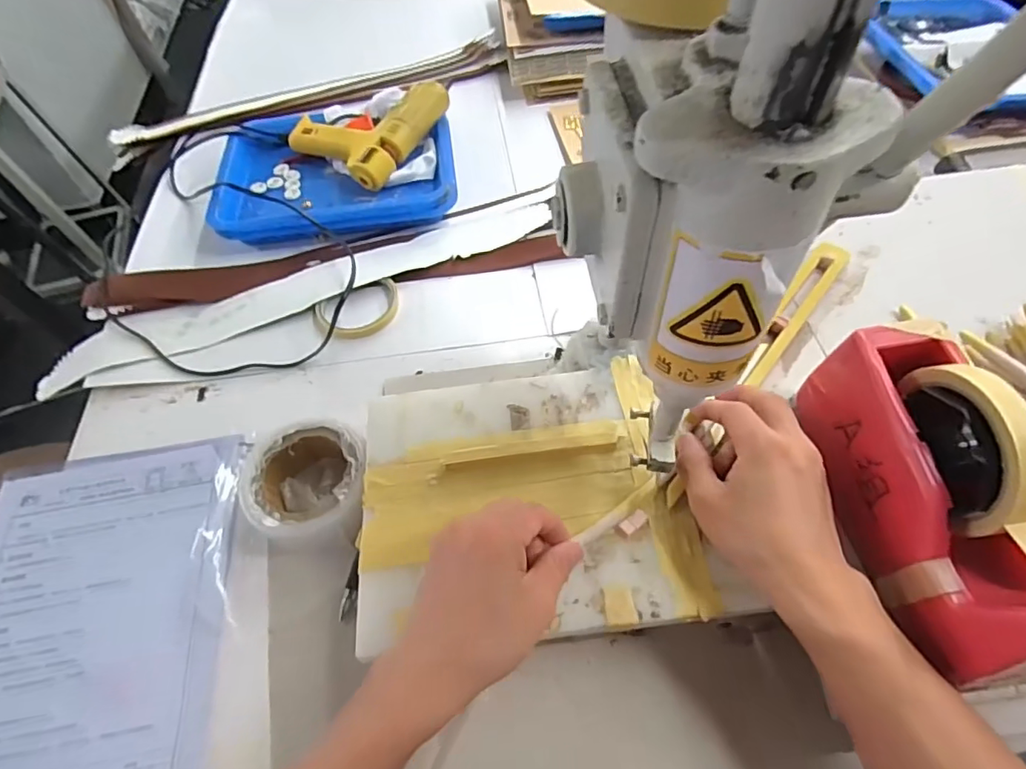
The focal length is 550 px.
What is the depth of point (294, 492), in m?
0.427
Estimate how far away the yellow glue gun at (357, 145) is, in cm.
71.2
